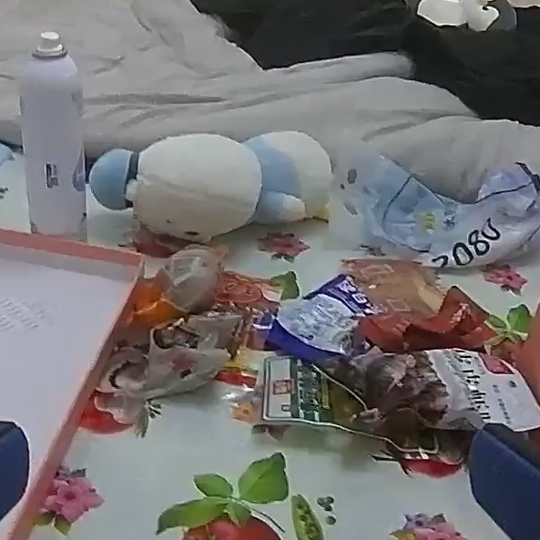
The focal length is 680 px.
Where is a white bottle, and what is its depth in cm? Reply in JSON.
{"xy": [52, 79], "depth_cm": 56.3}
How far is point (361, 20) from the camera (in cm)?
107.8
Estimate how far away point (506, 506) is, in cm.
11.8
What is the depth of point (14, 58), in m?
1.043
